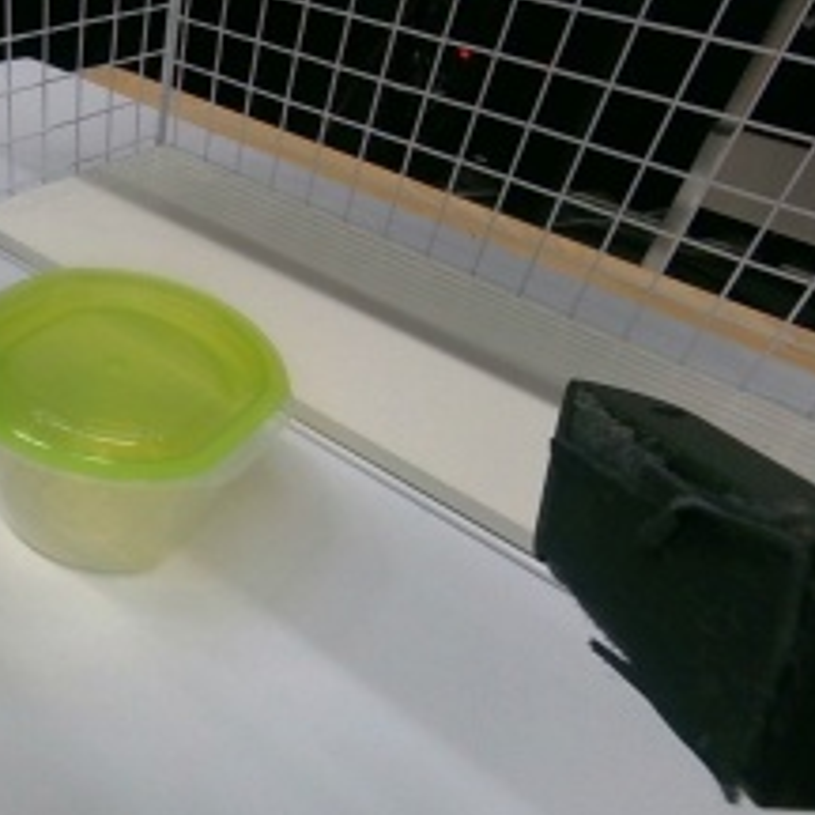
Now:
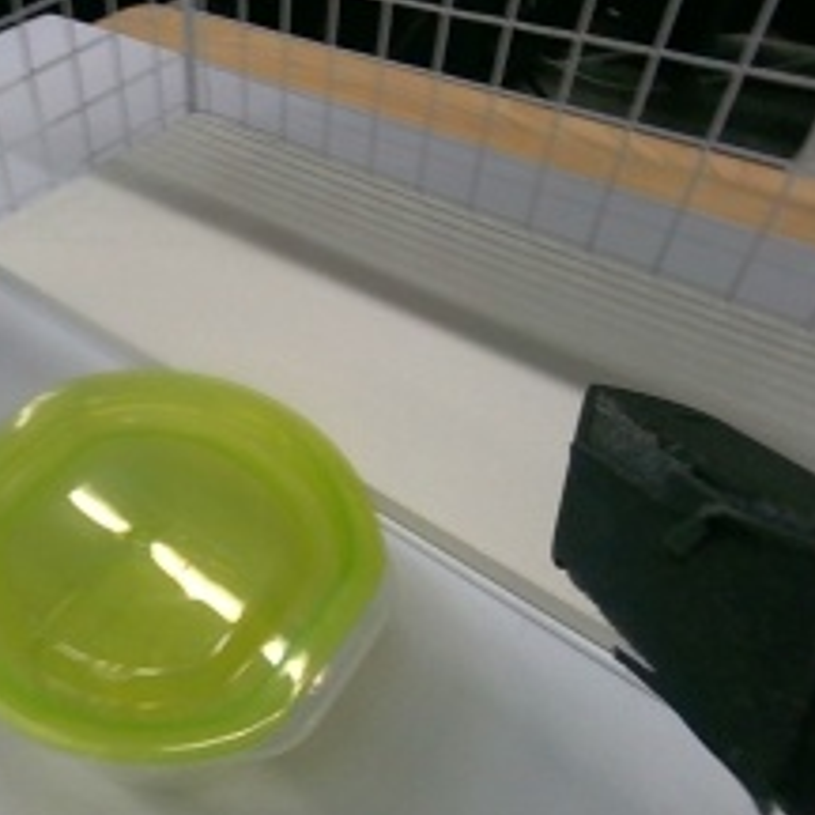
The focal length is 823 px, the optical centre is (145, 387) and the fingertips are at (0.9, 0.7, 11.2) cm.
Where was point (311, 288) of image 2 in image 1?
[261, 275]
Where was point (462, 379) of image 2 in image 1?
[377, 344]
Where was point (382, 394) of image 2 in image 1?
[315, 347]
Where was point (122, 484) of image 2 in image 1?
[101, 338]
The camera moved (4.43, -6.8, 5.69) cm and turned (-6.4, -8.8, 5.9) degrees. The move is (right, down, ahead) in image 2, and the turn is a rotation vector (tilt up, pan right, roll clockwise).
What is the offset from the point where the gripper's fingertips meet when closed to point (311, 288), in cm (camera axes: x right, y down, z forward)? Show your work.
In image 1: (261, 275)
Lens distortion: small
Without the rotation = (261, 275) rotated by (6.4, 8.8, -5.9) degrees = (380, 155)
Shift in y = 155 − 288 = -133 px
Pixels from centre = 155 − 387 = -232 px
Depth = (focal length × move down − pixels from centre × move ahead) / shift = (823 × (-6.8) − (-232) × 5.69) / (-133) = (-5596.4 − (-1320.08)) / (-133) = -4276.32 / (-133) = 32.2 cm
Right of the camera = (x − centre x) × depth / focal length = (311 − 145) × 32.2 / 823 = 6.5 cm
Down from the camera = (y − centre y) × depth / focal length = (288 − 387) × 32.2 / 823 = -3.9 cm
Offset = (right, down, depth) − fingertips = (6.5, -3.9, 32.2) − (0.9, 0.7, 11.2) = (5.6, -4.6, 21.0) cm
Between the fingers? no
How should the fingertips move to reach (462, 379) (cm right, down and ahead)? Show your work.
In image 1: (377, 344)
Lens distortion: small
Without the rotation = (377, 344) rotated by (6.4, 8.8, -5.9) degrees = (514, 213)
Shift in y = 213 − 379 = -166 px
Pixels from centre = 213 − 387 = -174 px
Depth = (focal length × move down − pixels from centre × move ahead) / shift = (823 × (-6.8) − (-174) × 5.69) / (-166) = (-5596.4 − (-990.06)) / (-166) = -4606.34 / (-166) = 27.7 cm
Right of the camera = (x − centre x) × depth / focal length = (462 − 145) × 27.7 / 823 = 10.7 cm
Down from the camera = (y − centre y) × depth / focal length = (379 − 387) × 27.7 / 823 = -0.3 cm
Offset = (right, down, depth) − fingertips = (10.7, -0.3, 27.7) − (0.9, 0.7, 11.2) = (9.8, -1.0, 16.5) cm
Between the fingers? no
